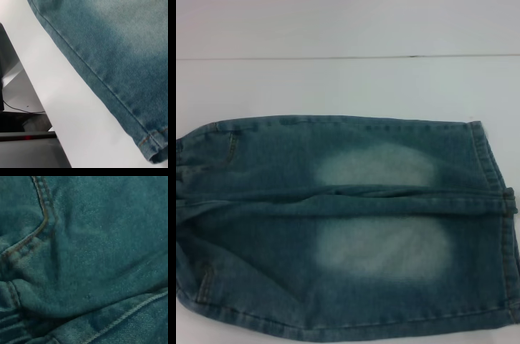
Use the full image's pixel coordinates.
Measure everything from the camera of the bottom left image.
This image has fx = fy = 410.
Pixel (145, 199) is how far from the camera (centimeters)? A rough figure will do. 33 cm
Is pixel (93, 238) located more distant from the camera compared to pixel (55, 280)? Yes
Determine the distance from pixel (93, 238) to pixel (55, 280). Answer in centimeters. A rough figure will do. 5 cm
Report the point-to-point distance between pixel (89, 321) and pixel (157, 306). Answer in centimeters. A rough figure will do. 5 cm
